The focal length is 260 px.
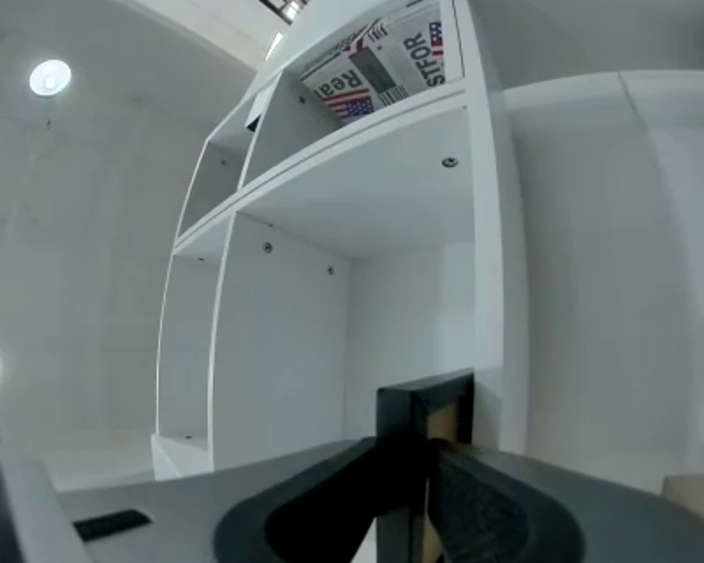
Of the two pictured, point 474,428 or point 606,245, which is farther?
point 606,245

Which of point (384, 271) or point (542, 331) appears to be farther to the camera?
point (384, 271)

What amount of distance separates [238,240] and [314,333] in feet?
0.616

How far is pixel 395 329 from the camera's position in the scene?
17.08 inches

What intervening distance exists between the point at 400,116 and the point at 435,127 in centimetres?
3.1

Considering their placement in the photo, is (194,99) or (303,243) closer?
(303,243)

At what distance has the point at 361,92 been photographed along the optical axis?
42.4 cm

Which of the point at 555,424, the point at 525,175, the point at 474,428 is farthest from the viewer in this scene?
the point at 525,175

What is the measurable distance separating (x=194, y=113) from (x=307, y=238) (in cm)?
528.9

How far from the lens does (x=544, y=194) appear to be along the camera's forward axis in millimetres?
343

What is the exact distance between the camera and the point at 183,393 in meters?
0.531

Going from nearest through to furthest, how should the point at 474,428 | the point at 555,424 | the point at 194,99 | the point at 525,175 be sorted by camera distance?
the point at 474,428, the point at 555,424, the point at 525,175, the point at 194,99

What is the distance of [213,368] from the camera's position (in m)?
0.311

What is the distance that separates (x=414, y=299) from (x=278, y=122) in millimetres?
371

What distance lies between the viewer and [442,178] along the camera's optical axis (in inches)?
9.93

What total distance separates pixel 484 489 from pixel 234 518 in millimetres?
65

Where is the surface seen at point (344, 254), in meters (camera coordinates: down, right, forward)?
(-0.051, -0.015, 0.499)

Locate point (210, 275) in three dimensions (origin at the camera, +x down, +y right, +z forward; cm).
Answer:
(-1.9, -33.8, 61.9)

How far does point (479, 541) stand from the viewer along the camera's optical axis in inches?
1.98

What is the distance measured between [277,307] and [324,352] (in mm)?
122

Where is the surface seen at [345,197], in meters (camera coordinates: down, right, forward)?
(-0.099, -0.009, 0.313)

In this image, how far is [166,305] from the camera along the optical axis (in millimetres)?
543

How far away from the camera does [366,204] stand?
0.324m
